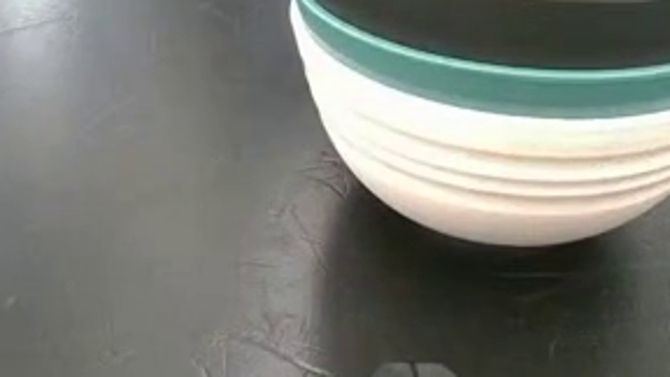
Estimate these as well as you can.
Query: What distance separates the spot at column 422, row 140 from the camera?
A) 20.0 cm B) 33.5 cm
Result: A
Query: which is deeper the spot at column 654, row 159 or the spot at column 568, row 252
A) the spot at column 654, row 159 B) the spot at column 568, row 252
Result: B
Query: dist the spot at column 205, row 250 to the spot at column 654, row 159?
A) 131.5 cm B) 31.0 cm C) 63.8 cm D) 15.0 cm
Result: D
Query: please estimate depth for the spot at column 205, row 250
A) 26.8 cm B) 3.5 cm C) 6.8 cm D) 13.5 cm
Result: A
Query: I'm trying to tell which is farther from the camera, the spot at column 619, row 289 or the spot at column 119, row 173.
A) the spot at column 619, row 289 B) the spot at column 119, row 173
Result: B
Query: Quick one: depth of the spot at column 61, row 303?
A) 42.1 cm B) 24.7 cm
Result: B
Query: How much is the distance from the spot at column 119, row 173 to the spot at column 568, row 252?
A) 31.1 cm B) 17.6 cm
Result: B
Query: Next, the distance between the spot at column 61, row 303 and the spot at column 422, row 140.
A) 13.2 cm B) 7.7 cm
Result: A
